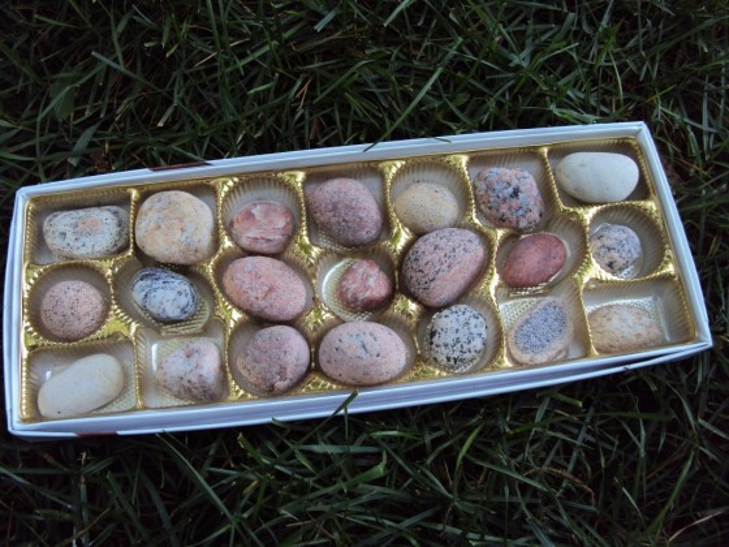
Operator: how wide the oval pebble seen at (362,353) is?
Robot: 2.4 cm
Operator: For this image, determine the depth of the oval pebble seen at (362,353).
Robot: 40.7 cm
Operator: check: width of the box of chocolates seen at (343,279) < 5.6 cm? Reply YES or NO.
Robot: NO
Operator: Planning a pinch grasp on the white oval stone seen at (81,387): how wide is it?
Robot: 2.0 cm
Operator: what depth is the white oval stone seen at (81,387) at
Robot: 41.4 cm
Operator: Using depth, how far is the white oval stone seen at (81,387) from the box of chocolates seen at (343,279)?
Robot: 11.2 cm
